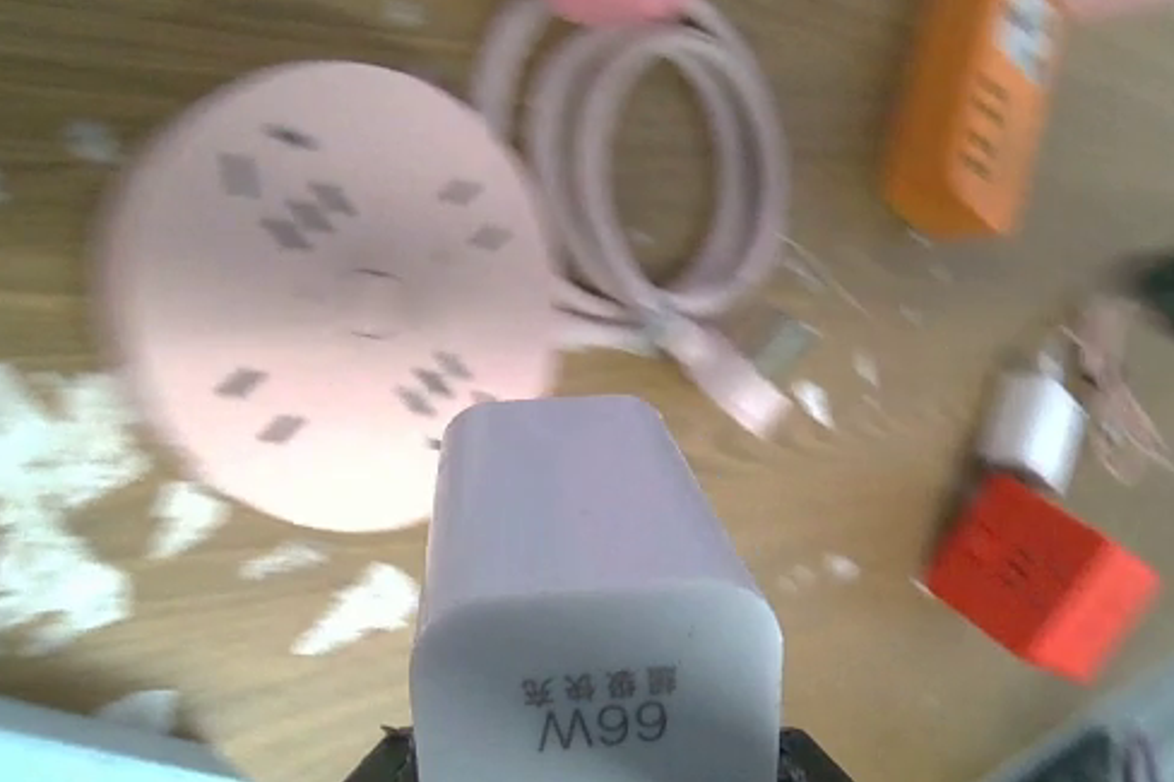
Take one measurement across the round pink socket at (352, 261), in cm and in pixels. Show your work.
Actual span: about 9.8 cm
Edge pixels: (176, 448), (483, 123)
Span in the image = sqrt((483 - 176)^2 + (448 - 123)^2) = 447 px
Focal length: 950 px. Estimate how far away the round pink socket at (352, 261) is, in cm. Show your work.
Distance = focal length * actual span / span in the image = 950 * 9.8 / 447 = 20.8 cm
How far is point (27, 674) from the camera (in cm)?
19.5
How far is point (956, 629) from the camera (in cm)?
44.0
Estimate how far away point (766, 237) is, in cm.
30.5
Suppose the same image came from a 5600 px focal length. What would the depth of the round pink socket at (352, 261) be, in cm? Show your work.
Distance = focal length * actual span / span in the image = 5600 * 9.8 / 447 = 122.8 cm
